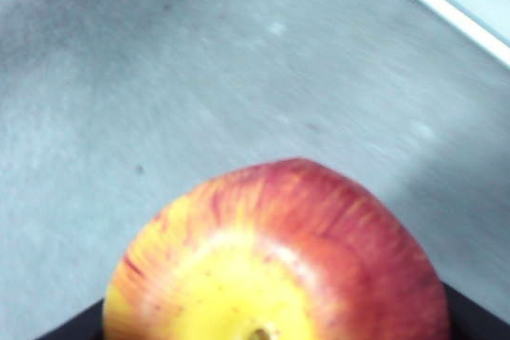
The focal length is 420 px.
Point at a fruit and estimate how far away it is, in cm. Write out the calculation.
Position in the image: (280, 289)
Edge pixels: (111, 281), (438, 281)
Apparent span = 438 - 111 = 327 px
Actual span: about 6.3 cm
Depth = focal length * actual span / apparent span = 420 * 6.3 / 327 = 8.1 cm
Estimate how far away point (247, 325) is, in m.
0.07
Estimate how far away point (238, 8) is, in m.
0.30
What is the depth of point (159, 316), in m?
0.08
